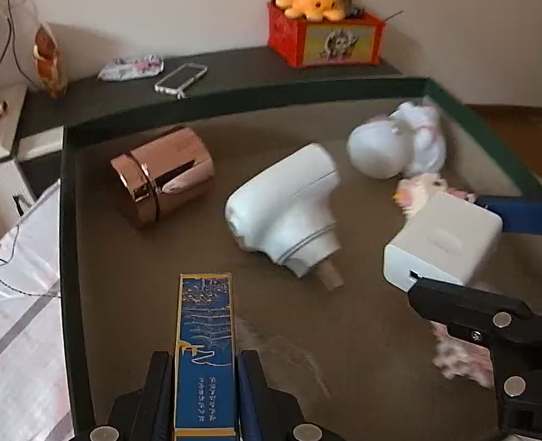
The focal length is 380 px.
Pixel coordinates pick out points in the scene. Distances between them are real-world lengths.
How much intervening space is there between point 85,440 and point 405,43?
5.506ft

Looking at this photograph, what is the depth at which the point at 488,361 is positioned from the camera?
15.0 cm

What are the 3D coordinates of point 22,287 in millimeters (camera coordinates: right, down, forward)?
(-143, 36, 183)

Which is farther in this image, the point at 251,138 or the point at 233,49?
the point at 233,49

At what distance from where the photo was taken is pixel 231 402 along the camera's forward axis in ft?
0.300

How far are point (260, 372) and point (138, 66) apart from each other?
110.6 cm

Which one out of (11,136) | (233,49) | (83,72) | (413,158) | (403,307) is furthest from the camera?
(233,49)

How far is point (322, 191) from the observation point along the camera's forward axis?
179mm

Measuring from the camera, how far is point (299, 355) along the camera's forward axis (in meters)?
0.170

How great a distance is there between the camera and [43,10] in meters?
0.813

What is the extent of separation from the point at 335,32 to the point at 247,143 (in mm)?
963

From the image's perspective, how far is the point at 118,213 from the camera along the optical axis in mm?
219

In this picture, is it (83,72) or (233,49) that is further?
(233,49)

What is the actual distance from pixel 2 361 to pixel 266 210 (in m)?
0.159

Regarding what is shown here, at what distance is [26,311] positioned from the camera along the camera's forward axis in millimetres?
173

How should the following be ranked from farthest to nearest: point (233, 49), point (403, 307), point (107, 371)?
point (233, 49) > point (403, 307) > point (107, 371)

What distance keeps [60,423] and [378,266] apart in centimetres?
18.7

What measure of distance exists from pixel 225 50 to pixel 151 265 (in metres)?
1.119

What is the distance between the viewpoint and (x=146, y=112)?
0.214 m

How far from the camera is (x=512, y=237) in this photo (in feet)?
0.746

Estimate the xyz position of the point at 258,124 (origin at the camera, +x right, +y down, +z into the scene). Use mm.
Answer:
(-7, -65, 252)

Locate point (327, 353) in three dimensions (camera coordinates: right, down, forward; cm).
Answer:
(2.9, 6.3, 17.3)

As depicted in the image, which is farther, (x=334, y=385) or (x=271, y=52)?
(x=271, y=52)
